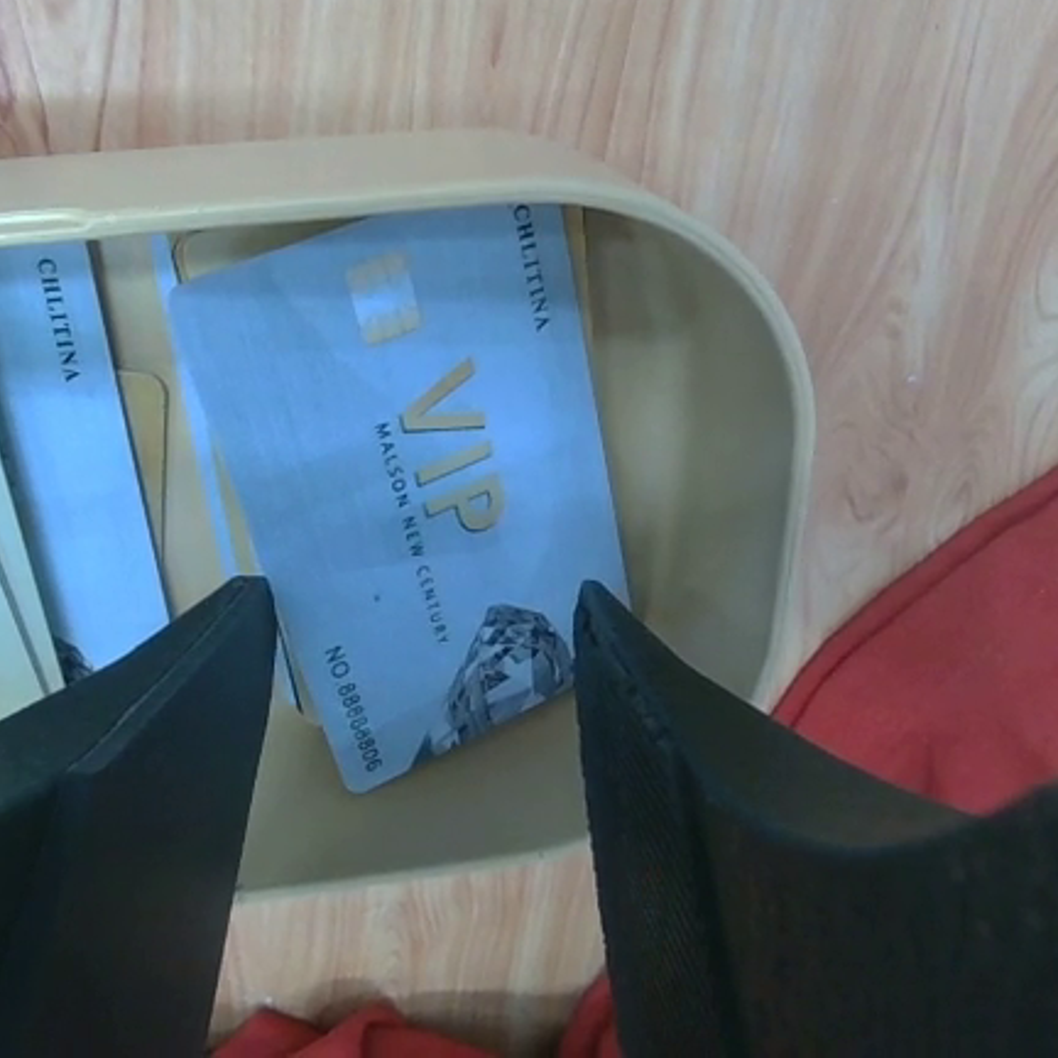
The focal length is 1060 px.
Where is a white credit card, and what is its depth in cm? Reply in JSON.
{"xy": [383, 348], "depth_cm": 13.8}
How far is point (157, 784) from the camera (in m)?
0.093
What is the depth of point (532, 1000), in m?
0.240
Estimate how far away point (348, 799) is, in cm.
15.8
